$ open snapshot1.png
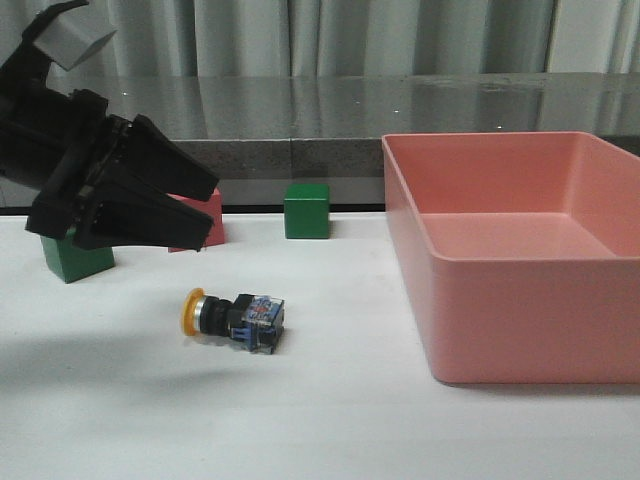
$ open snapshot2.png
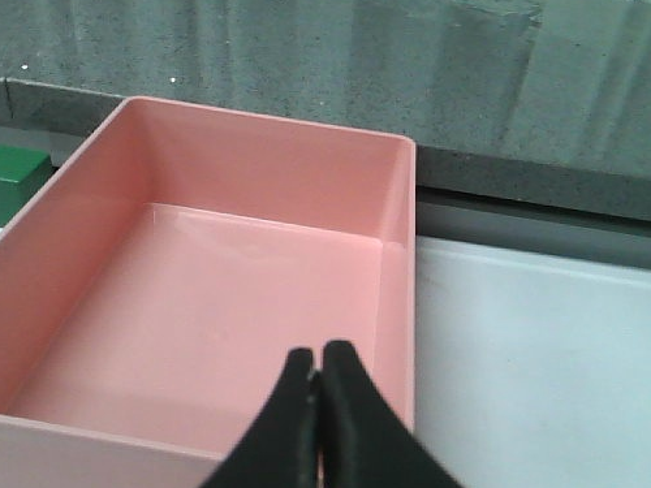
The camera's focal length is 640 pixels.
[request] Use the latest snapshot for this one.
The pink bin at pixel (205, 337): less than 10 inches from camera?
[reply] No.
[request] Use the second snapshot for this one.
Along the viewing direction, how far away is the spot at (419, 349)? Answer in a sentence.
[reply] Along the camera's viewing axis, the spot at (419, 349) is 19 inches out.
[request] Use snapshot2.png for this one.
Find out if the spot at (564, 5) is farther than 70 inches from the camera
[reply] No.
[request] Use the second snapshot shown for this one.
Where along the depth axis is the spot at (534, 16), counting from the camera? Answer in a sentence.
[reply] In camera coordinates, the spot at (534, 16) has a depth of 35 inches.
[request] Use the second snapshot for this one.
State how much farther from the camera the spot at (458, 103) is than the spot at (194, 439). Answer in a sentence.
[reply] Behind the spot at (194, 439), at a greater camera distance, sits the spot at (458, 103), by 9 inches.
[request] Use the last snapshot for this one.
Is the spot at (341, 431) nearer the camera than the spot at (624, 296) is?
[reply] Yes.
